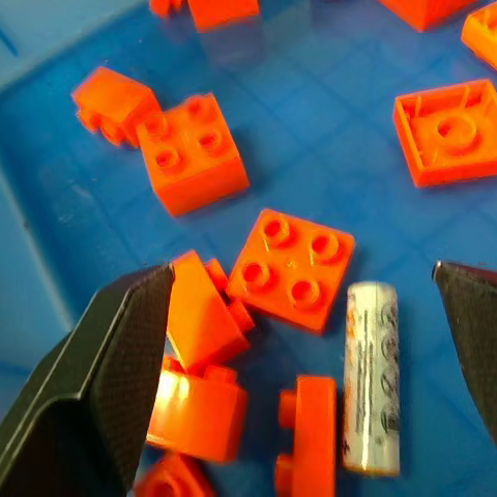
<question>Tell me the width of the silvery battery in the real world. (in millimeters)</question>
<answer>Roughly 14 mm.</answer>
<question>How long is the silvery battery, as best you can tell, in millimeters?</question>
<answer>Roughly 48 mm.</answer>
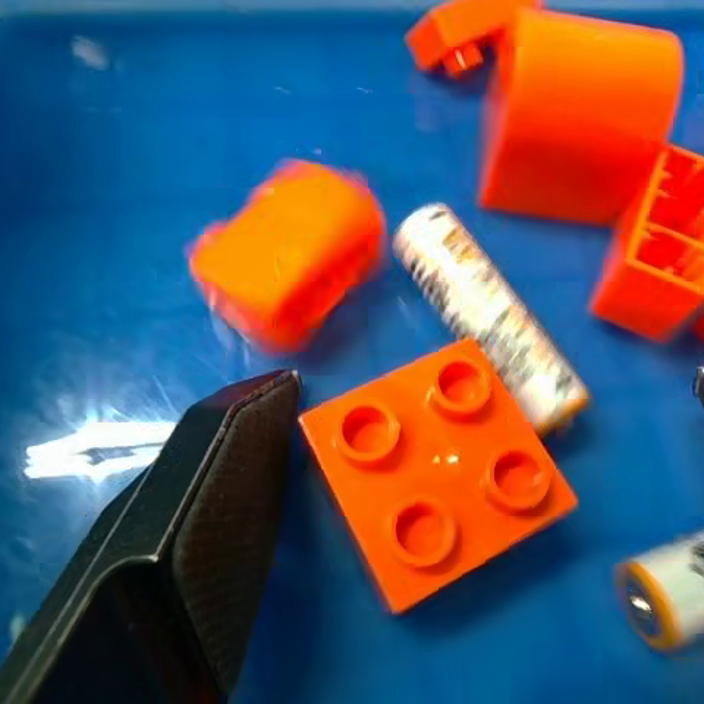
<question>Tell me the width of the square orange plastic block in the real world. (in millimeters)</question>
<answer>Roughly 32 mm.</answer>
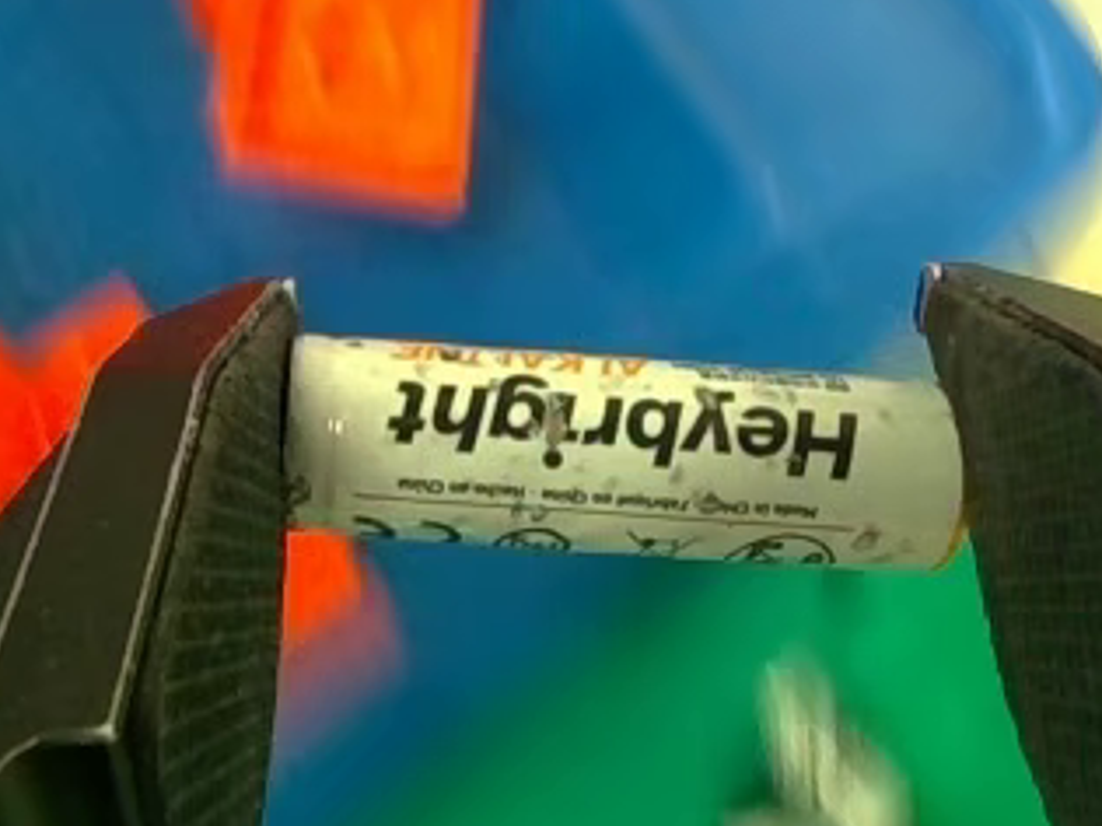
<question>Tell me the width of the battery in the real world. (in millimeters)</question>
<answer>Roughly 13 mm.</answer>
